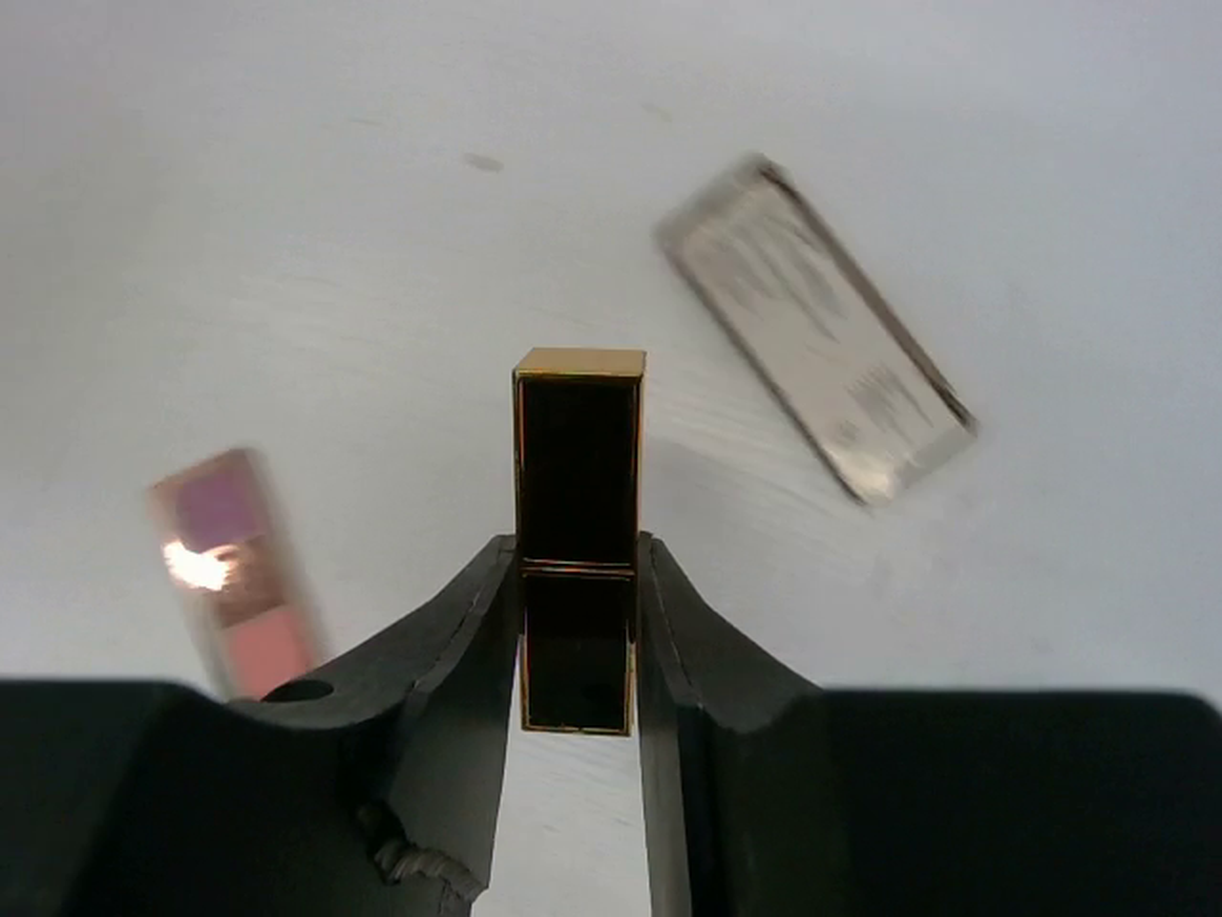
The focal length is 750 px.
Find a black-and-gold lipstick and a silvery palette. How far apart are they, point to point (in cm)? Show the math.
Black-and-gold lipstick: pixel (577, 449), depth: about 13.3 cm
Silvery palette: pixel (816, 329), depth: about 28.2 cm
Gap across the image: about 9.7 cm
Depth gap = 28.2 - 13.3 = 14.9 cm
Straight-line distance = sqrt(gap across the image^2 + depth gap^2) = sqrt(9.7^2 + 14.9^2) = 17.8 cm
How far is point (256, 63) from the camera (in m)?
0.325
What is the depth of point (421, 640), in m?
0.091
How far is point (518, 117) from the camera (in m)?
0.309
